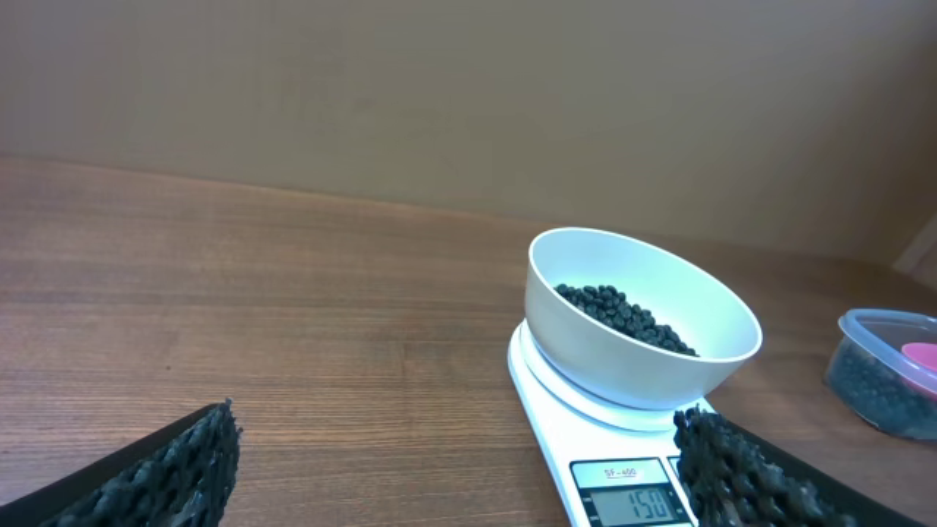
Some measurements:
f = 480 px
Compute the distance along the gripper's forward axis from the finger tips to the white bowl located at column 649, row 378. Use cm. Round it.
Approx. 15 cm.
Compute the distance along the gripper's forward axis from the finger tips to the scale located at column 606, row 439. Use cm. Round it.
Approx. 16 cm.
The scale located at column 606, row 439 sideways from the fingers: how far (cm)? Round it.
Just about 9 cm to the right.
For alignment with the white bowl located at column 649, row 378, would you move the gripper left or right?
Right, judging by the image.
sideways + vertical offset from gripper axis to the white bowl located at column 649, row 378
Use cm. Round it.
Move the gripper 11 cm to the right and 11 cm down.
